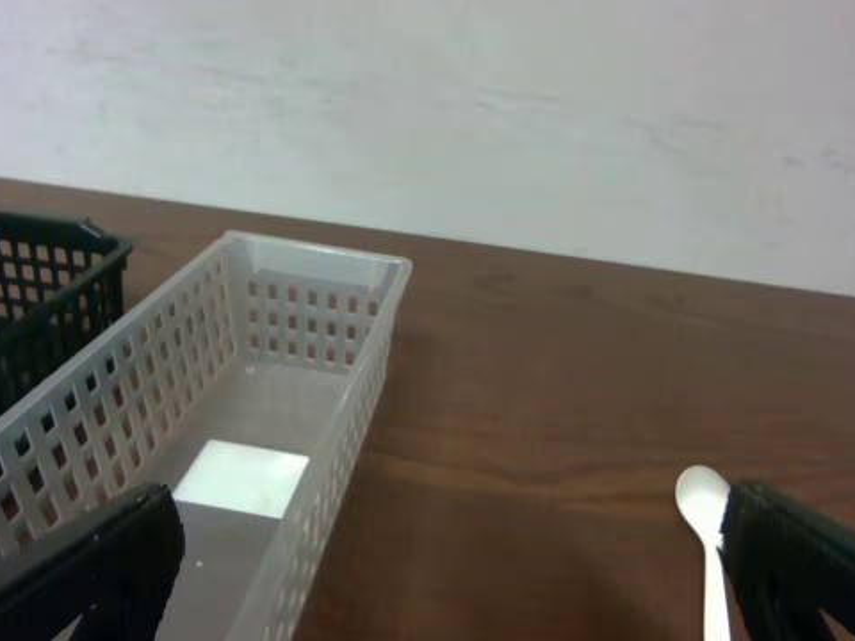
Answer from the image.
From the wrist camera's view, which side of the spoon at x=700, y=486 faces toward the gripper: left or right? Left.
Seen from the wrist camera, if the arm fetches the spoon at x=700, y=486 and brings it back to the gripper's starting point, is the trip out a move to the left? No.
